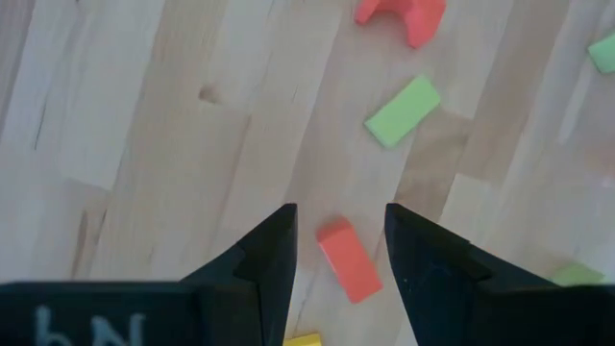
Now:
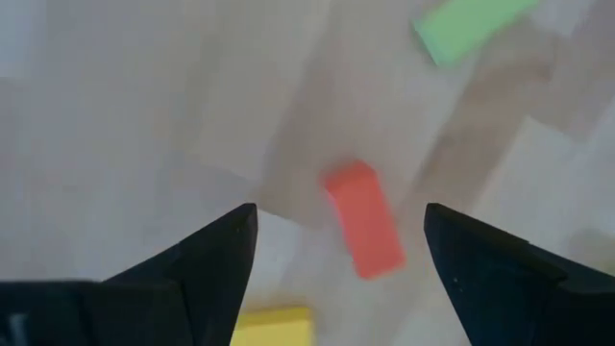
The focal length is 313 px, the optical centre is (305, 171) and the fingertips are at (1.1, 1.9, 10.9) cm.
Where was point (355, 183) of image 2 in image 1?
[338, 234]
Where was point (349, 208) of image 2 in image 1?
[335, 253]
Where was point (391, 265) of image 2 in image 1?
[373, 292]
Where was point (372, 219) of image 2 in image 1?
[352, 259]
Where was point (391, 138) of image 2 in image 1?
[361, 200]
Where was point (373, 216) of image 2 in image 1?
[352, 257]
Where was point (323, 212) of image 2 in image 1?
[321, 258]
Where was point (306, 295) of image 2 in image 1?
[317, 325]
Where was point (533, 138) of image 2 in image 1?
[464, 188]
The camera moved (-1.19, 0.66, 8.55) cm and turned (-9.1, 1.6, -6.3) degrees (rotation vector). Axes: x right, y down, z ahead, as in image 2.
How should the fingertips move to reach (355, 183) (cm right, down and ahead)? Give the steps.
Match in image 1: (338, 234)
Lens distortion: small
Without the rotation = (338, 234) rotated by (9.1, -1.6, 6.3) degrees = (324, 186)
Parallax in x = 324 - 355 = -31 px
Pixels from centre = 324 - 305 = 19 px
Depth = (focal length * move right - pixels from centre * move ahead) / parallax = (313 * (-1.19) - 19 * 8.55) / (-31) = (-372.47 - 162.45) / (-31) = -534.92 / (-31) = 17.3 cm
Right of the camera = (x - centre x) * depth / focal length = (355 - 305) * 17.3 / 313 = 2.8 cm
Down from the camera = (y - centre y) * depth / focal length = (183 - 171) * 17.3 / 313 = 0.7 cm
Offset = (right, down, depth) - fingertips = (2.8, 0.7, 17.3) - (1.1, 1.9, 10.9) = (1.7, -1.2, 6.4) cm
Between the fingers? no
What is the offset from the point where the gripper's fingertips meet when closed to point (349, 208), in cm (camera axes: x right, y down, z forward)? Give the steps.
Match in image 1: (335, 253)
Lens distortion: small
Without the rotation = (335, 253) rotated by (9.1, -1.6, 6.3) degrees = (319, 204)
Parallax in x = 319 - 349 = -30 px
Pixels from centre = 319 - 305 = 14 px
Depth = (focal length * move right - pixels from centre * move ahead) / parallax = (313 * (-1.19) - 14 * 8.55) / (-30) = (-372.47 - 119.7) / (-30) = -492.17 / (-30) = 16.4 cm
Right of the camera = (x - centre x) * depth / focal length = (349 - 305) * 16.4 / 313 = 2.3 cm
Down from the camera = (y - centre y) * depth / focal length = (208 - 171) * 16.4 / 313 = 1.9 cm
Offset = (right, down, depth) - fingertips = (2.3, 1.9, 16.4) - (1.1, 1.9, 10.9) = (1.2, 0.0, 5.5) cm
Between the fingers? no
